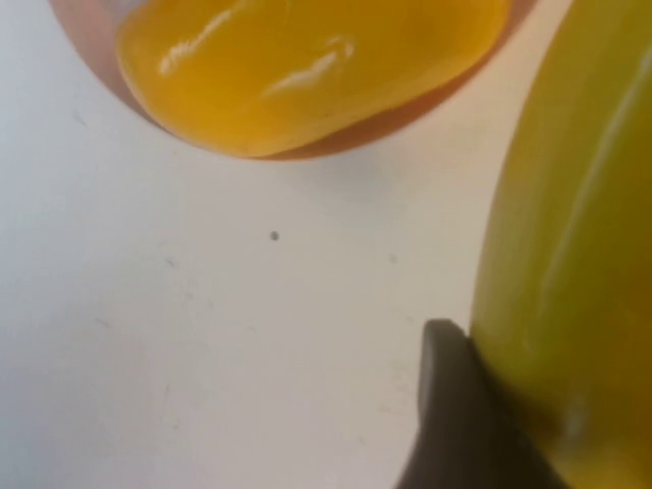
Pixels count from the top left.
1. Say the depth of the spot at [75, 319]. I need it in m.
Somewhere near 0.26 m.
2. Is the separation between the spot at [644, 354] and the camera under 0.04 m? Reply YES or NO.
NO
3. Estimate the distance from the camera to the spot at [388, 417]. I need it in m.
Estimated at 0.24 m.
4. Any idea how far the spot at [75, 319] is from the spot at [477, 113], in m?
About 0.18 m apart.
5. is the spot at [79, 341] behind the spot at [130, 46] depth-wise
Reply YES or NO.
YES
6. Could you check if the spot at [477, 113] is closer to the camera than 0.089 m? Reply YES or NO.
NO
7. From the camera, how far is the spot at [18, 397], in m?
0.28 m.
